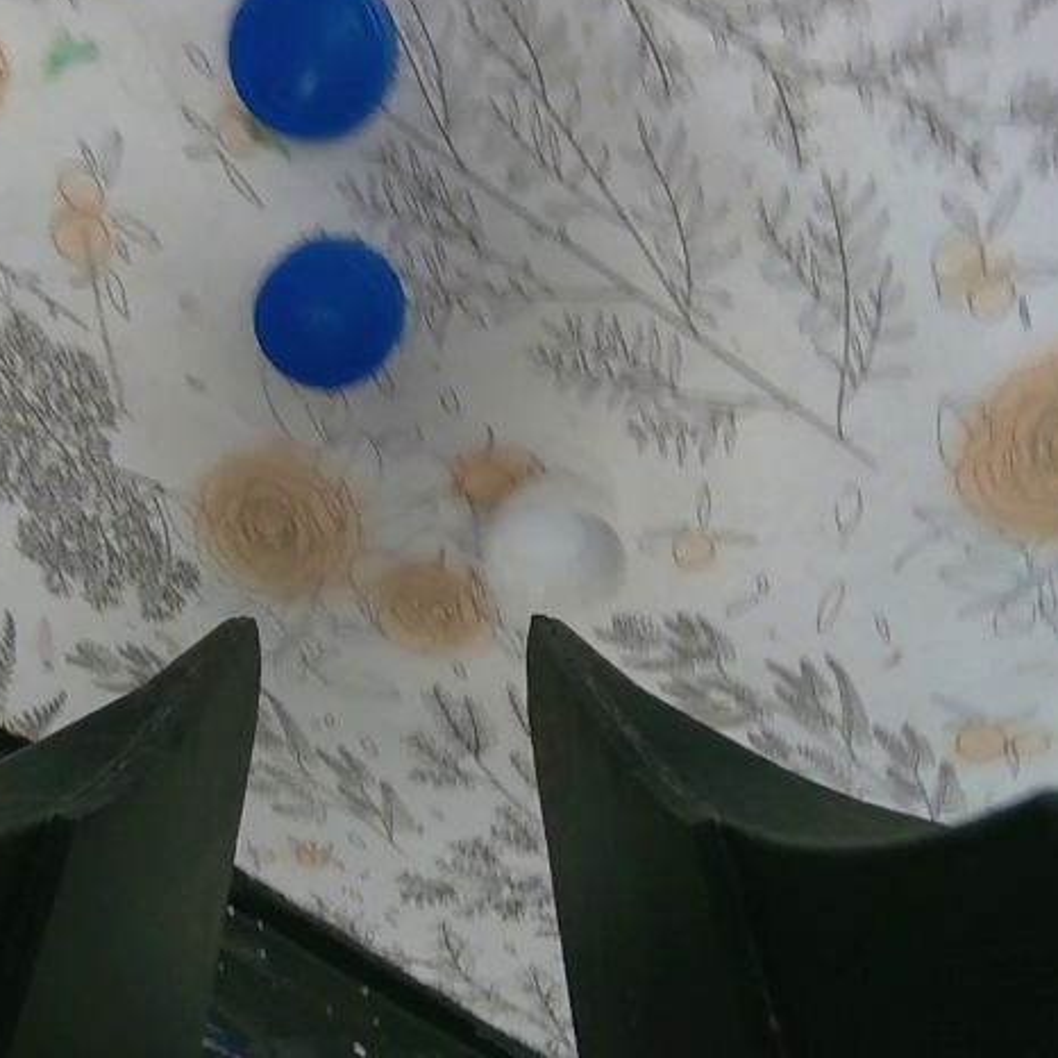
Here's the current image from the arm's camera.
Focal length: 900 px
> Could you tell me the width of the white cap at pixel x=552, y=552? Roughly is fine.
Probably around 31 millimeters.
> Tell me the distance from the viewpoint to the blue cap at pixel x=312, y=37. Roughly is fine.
Somewhere near 154 millimeters.
